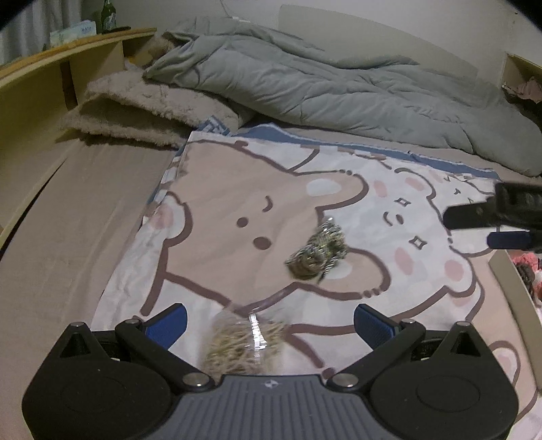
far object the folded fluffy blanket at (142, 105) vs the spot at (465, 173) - The spot at (465, 173).
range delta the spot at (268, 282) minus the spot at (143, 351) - 0.231 m.
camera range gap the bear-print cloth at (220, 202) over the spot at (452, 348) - 0.323 m.
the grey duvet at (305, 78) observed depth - 0.599 m.
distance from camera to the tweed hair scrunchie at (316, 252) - 0.297 m.
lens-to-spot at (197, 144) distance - 0.451 m.
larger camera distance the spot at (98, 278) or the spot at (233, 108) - The spot at (233, 108).
